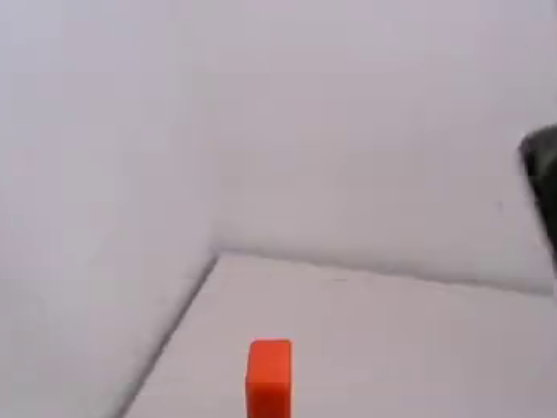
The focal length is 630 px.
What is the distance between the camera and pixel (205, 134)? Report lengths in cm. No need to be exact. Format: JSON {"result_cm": 96}
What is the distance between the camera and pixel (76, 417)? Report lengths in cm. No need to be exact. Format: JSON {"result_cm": 65}
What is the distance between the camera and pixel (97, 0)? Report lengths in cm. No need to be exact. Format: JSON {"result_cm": 61}
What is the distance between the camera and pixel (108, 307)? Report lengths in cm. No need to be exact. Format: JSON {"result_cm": 70}
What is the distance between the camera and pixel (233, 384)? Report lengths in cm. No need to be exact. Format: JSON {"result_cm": 78}
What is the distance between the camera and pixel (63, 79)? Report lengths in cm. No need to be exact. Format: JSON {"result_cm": 57}
